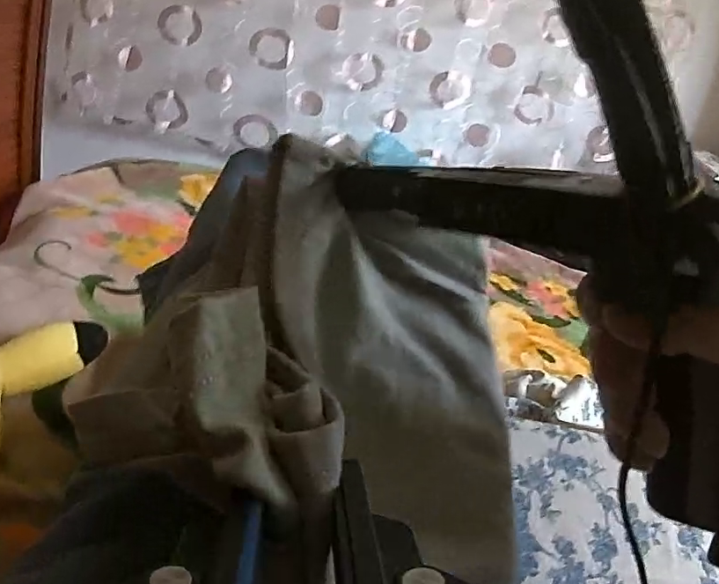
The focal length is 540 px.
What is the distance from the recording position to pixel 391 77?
5.597 ft

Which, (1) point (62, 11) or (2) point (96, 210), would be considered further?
(1) point (62, 11)

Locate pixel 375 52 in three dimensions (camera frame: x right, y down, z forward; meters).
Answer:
(0.066, -0.781, 1.658)

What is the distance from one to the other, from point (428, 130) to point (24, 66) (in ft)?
4.43

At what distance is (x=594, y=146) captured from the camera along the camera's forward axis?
1831mm

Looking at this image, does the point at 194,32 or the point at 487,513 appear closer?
the point at 487,513

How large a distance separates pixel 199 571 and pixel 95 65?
6.267 feet

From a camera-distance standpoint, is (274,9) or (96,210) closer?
(96,210)

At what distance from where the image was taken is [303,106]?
67.98 inches

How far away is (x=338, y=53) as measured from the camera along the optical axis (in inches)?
65.01

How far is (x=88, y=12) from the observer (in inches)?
58.31

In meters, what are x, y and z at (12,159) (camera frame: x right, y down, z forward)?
(-0.587, -0.244, 0.783)

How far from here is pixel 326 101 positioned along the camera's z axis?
1.73 meters

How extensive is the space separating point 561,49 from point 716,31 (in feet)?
2.36

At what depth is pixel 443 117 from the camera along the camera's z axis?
1.79 metres

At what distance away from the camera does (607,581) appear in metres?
0.25

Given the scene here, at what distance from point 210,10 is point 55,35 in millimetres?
552
